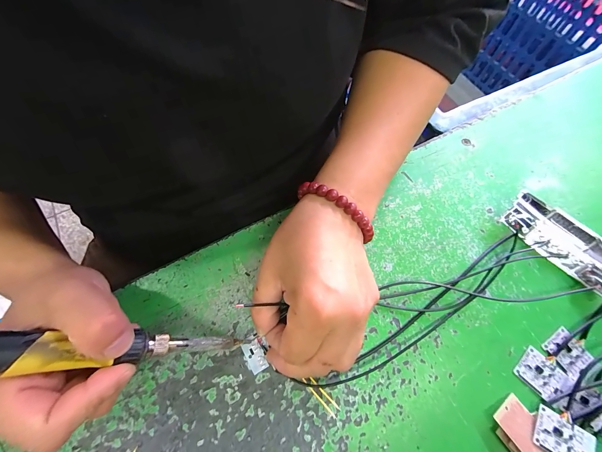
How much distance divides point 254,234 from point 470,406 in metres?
0.202

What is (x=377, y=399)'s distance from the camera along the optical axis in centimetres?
19.1

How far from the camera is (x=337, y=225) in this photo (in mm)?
180

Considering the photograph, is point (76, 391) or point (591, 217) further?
point (591, 217)

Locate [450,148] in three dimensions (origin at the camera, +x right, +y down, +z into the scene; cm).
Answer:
(15.2, -7.8, 27.9)

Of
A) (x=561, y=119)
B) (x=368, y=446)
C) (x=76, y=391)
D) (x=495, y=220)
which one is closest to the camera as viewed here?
(x=76, y=391)

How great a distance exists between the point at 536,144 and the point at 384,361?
0.892 feet

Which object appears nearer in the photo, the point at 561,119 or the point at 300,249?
the point at 300,249

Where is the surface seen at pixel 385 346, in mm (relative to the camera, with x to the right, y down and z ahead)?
(62, 90, 204)

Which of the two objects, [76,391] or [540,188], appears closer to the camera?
[76,391]

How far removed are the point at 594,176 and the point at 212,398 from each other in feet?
1.299

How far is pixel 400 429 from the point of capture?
18.4 cm

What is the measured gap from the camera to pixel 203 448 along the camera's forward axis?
0.592ft

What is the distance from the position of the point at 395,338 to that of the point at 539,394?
10.2cm

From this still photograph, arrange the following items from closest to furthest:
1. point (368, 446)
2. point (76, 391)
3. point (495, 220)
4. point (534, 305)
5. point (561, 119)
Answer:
1. point (76, 391)
2. point (368, 446)
3. point (534, 305)
4. point (495, 220)
5. point (561, 119)

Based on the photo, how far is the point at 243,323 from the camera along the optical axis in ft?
0.693

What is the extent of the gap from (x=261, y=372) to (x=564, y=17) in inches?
40.38

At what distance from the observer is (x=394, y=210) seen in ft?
0.821

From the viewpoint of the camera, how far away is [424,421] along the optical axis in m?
0.185

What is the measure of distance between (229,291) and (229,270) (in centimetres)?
1.7

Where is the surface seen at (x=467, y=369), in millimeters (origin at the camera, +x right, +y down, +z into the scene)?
(120, 103, 198)

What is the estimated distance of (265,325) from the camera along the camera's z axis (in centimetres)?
19.1

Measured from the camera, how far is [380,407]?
18.9 centimetres
